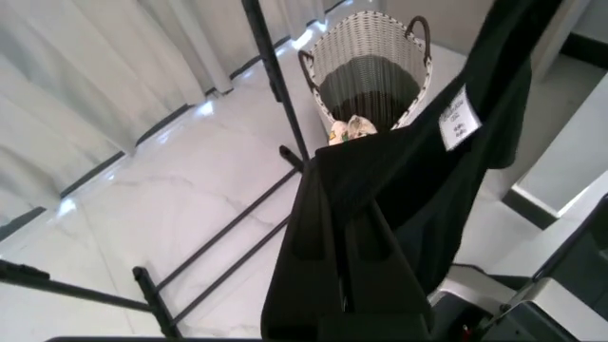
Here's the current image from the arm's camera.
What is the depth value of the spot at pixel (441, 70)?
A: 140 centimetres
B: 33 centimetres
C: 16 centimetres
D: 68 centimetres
A

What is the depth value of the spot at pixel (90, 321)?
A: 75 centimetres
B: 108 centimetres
B

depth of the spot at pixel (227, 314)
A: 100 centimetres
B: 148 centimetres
A

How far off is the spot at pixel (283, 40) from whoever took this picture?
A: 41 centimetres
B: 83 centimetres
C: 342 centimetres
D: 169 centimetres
D

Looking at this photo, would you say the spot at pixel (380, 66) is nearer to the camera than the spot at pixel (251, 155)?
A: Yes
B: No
A

